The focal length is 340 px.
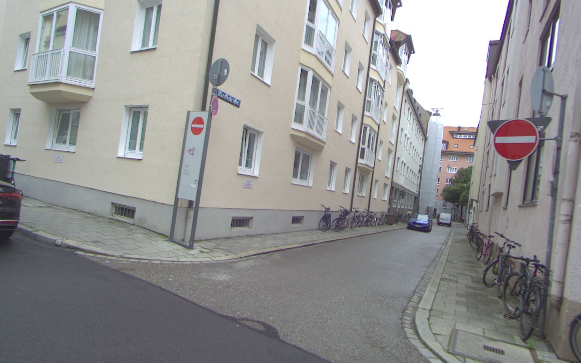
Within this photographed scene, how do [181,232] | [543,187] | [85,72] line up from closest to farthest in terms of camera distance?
[543,187] < [181,232] < [85,72]

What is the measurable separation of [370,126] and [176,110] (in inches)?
578

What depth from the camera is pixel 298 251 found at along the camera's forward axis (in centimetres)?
918

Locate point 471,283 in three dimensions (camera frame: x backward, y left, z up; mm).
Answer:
(-7859, -4244, -2310)

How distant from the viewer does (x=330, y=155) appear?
52.3 ft

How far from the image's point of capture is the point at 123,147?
30.8 feet

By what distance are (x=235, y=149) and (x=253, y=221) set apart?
2.41 metres

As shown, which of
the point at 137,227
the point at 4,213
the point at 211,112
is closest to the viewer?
the point at 4,213

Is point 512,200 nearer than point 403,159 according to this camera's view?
Yes

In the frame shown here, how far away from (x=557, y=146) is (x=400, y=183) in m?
29.9

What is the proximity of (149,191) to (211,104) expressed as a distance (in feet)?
8.53

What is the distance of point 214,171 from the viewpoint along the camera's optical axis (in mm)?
8653

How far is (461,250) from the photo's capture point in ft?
51.4

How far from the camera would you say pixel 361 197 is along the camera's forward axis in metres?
21.4

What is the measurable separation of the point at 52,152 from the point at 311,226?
9775 millimetres

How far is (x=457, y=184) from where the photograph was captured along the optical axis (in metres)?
74.4

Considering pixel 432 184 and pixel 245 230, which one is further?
pixel 432 184

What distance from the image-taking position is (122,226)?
838 centimetres

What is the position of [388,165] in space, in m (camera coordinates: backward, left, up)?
(-29.12, -8.44, 1.34)

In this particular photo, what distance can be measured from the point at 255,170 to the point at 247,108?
75.4 inches

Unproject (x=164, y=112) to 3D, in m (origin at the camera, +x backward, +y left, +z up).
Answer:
(-8.40, 3.10, 1.62)

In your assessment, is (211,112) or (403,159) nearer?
(211,112)

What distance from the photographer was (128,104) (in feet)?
30.3
